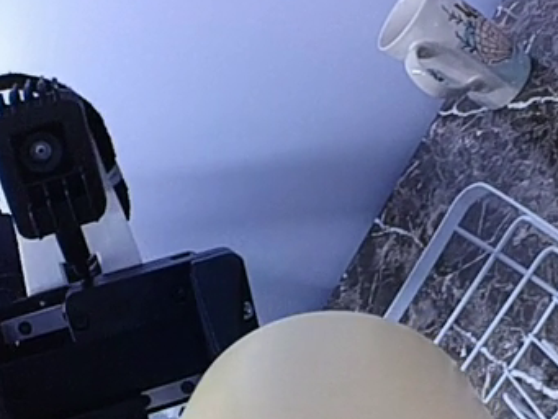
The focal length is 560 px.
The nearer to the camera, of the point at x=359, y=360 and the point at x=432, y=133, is the point at x=359, y=360.
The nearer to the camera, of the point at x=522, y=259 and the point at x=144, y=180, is the point at x=522, y=259.
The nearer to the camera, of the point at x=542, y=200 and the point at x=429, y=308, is the point at x=542, y=200.
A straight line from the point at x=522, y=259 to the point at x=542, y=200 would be 0.053 m long.
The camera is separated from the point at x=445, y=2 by 0.486 m.
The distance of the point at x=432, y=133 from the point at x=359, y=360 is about 0.612 m.
